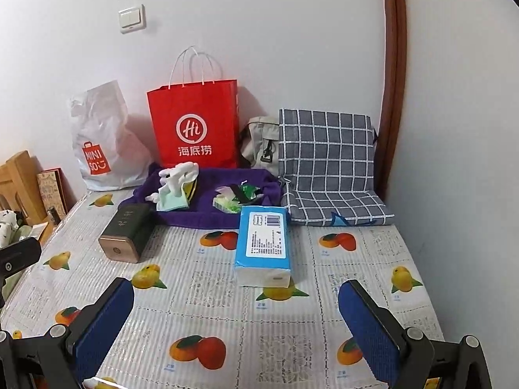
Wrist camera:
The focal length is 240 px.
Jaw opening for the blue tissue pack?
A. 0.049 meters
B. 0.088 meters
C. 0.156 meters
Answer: B.
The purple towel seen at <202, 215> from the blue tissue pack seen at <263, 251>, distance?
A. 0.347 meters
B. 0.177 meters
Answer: B.
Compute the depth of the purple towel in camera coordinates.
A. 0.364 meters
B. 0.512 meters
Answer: B.
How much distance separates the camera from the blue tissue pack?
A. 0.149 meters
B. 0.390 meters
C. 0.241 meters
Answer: B.
